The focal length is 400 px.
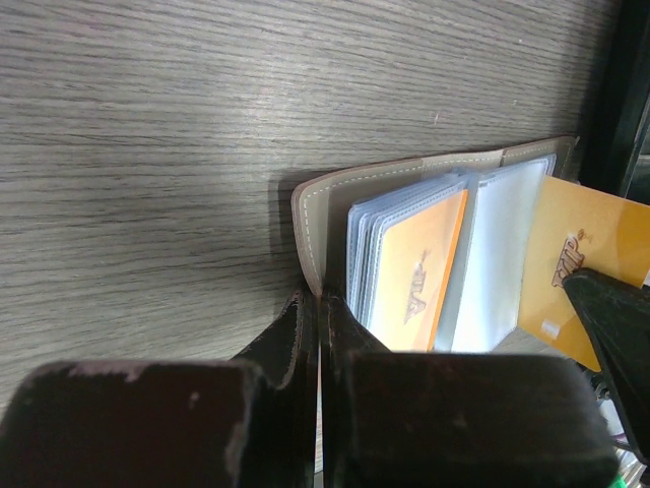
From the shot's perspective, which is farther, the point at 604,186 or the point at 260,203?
the point at 604,186

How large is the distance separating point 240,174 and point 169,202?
0.02m

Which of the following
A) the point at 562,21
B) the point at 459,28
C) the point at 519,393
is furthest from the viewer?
the point at 562,21

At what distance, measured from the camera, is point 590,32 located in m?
0.17

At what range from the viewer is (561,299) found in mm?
189

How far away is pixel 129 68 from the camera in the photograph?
92 mm

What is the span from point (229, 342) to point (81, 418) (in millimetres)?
117

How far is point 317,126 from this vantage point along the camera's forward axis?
123 mm

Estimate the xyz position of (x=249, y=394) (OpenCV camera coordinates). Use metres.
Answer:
(-0.007, 0.014, 0.037)

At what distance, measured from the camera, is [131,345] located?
0.12 m

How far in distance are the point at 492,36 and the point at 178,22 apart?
0.11 metres

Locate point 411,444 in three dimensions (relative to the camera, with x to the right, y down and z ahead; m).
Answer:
(0.006, 0.015, 0.030)

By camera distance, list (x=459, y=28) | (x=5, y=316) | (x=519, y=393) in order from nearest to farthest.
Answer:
(x=519, y=393) < (x=5, y=316) < (x=459, y=28)

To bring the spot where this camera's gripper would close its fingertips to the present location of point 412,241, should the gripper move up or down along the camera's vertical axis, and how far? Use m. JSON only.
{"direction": "up", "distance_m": 0.020}

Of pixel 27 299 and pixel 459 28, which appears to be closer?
pixel 27 299

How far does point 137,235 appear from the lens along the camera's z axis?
0.11m

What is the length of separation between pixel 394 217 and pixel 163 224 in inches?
2.71

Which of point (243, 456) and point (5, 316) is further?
point (5, 316)

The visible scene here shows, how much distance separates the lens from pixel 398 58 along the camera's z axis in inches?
4.99

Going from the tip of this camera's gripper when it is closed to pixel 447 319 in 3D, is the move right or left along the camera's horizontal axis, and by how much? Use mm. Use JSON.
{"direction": "right", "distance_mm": 59}

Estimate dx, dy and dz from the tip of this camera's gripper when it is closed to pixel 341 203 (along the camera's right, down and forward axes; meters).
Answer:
(0.009, -0.033, -0.013)

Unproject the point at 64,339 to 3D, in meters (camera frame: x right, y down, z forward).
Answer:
(-0.075, 0.027, 0.113)

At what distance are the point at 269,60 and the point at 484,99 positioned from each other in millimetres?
91

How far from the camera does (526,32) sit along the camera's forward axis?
0.15 metres

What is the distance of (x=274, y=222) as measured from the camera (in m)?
0.13

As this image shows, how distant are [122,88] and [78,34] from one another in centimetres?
1.3

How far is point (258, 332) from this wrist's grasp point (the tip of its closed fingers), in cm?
2.6
